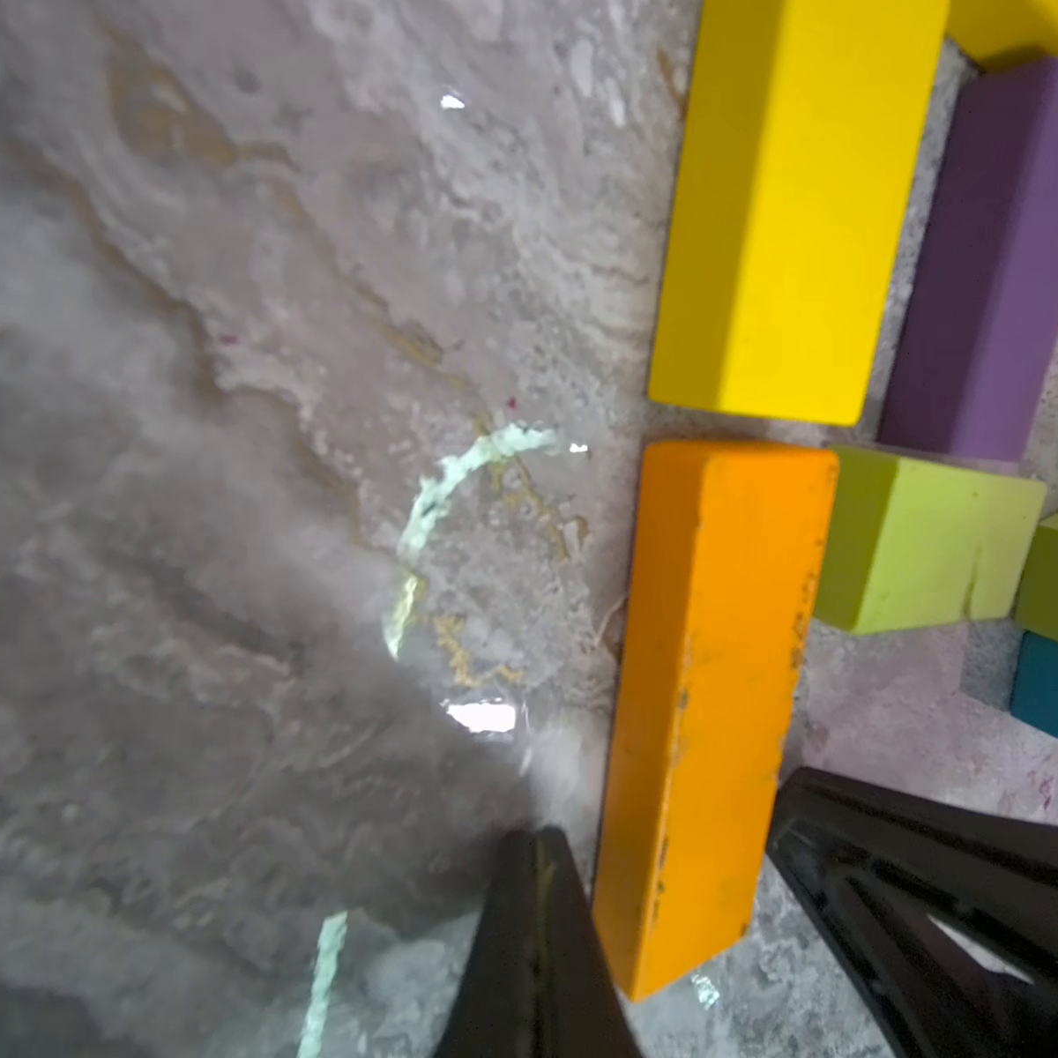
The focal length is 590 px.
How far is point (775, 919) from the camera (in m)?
0.146
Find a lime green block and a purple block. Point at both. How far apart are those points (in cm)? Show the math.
Lime green block: at (922, 541), depth ≈ 10.7 cm
Purple block: at (987, 266), depth ≈ 10.1 cm
Gap in the image plane ≈ 4.5 cm
Depth gap = 10.7 - 10.1 = 0.6 cm
Total distance = √(gap in the image plane² + depth gap²) = √(4.5² + 0.6²) = 4.5 cm
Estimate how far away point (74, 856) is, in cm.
6.4
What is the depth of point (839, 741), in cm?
14.0
